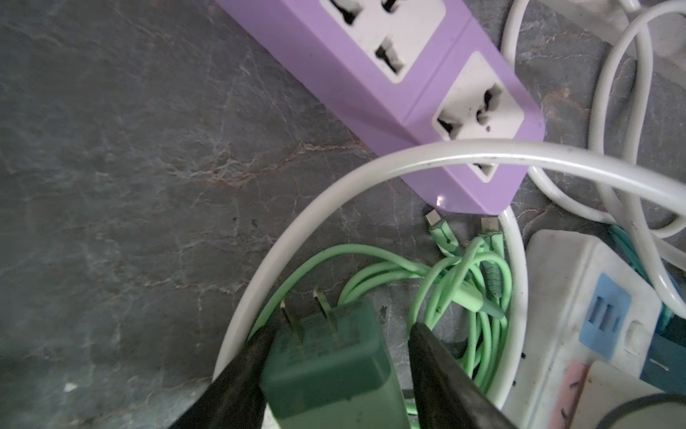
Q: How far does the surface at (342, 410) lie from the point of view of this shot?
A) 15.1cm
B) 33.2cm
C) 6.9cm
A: C
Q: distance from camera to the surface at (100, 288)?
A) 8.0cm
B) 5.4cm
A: A
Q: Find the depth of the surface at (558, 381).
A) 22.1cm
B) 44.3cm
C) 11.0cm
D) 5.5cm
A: C
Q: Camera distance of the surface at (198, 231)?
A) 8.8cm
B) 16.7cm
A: A
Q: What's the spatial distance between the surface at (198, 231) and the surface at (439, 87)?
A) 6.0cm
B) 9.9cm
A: B
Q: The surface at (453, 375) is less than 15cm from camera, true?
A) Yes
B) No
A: A
